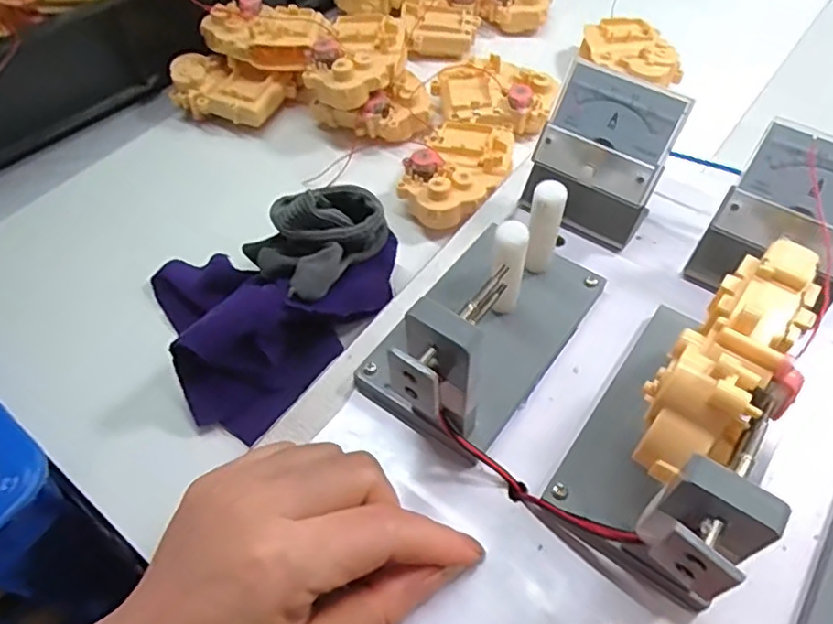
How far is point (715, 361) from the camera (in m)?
0.188
